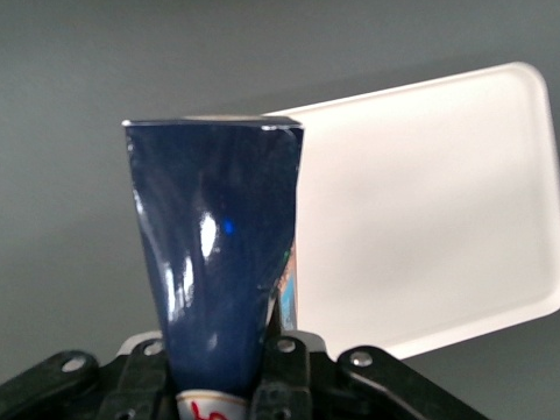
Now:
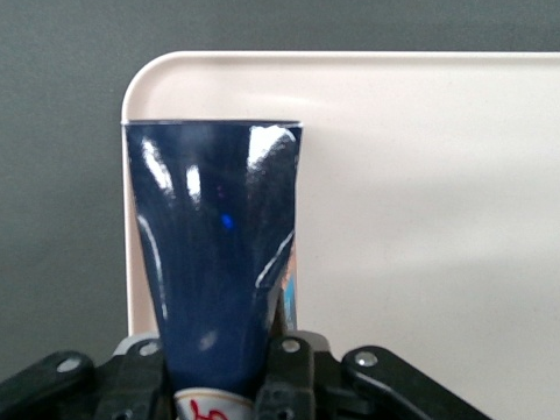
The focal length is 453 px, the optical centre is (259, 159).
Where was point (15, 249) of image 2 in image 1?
[108, 255]
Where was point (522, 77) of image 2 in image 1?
[383, 103]
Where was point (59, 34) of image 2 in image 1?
[115, 122]
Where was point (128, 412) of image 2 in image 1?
on the gripper
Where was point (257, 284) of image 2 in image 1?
moved
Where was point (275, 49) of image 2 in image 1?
[243, 110]
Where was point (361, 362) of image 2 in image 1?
on the gripper
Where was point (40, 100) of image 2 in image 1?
[109, 163]
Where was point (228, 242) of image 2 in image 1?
moved
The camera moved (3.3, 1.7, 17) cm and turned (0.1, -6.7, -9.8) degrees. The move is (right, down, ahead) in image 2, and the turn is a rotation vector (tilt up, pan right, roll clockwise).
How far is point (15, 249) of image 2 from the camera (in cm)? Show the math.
Same point in image 1: (108, 255)
Lens distortion: small
Corrected for the turn = (108, 255) rotated by (-0.1, 6.7, 9.8) degrees = (151, 231)
Disparity in x = 151 - 15 = 136 px
Pixels from centre = 151 - 259 = -108 px
Depth = (focal length * move right - pixels from centre * move ahead) / disparity = (453 * 3.3 - (-108) * 17) / 136 = (1494.9 - (-1836)) / 136 = 3330.9 / 136 = 24.5 cm
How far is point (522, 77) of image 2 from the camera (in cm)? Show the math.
Same point in image 1: (383, 103)
Lens distortion: small
Corrected for the turn = (383, 103) rotated by (-0.1, 6.7, 9.8) degrees = (450, 129)
Disparity in x = 450 - 522 = -72 px
Pixels from centre = 450 - 259 = 191 px
Depth = (focal length * move right - pixels from centre * move ahead) / disparity = (453 * 3.3 - 191 * 17) / (-72) = (1494.9 - 3247) / (-72) = -1752.1 / (-72) = 24.3 cm
